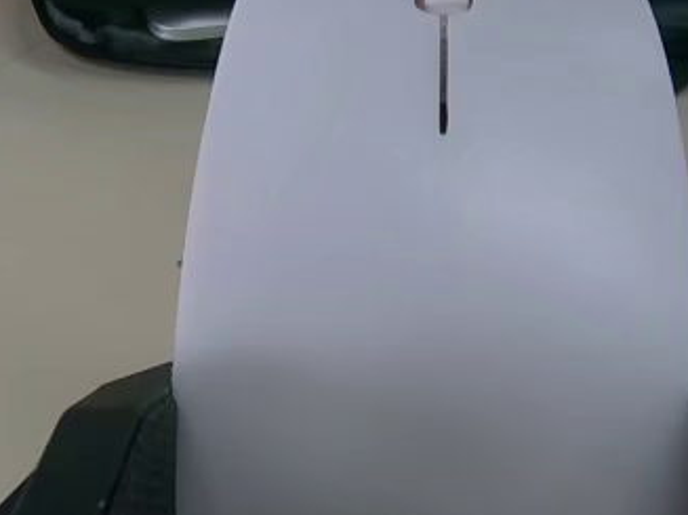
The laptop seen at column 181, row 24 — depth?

~31.1 cm

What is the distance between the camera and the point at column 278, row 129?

~9.0 cm

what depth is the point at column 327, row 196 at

~8.5 cm

